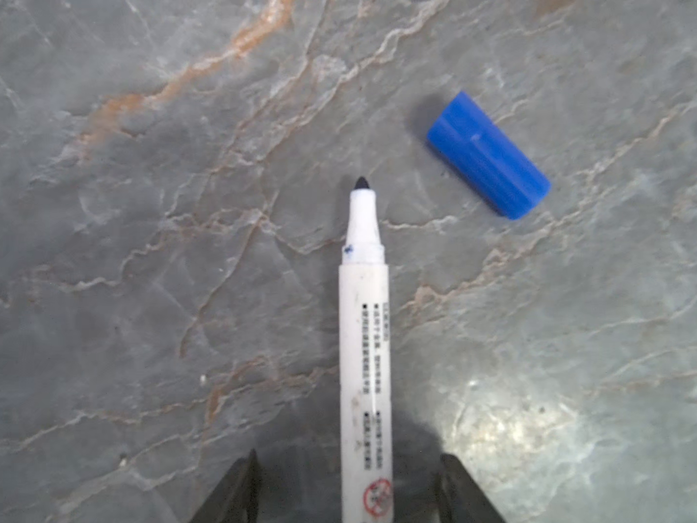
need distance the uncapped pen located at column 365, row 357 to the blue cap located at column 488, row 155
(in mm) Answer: about 59 mm
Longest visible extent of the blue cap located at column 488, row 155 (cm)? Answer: about 3 cm
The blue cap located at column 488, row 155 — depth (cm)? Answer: about 9 cm
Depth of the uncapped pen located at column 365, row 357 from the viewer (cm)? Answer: about 9 cm
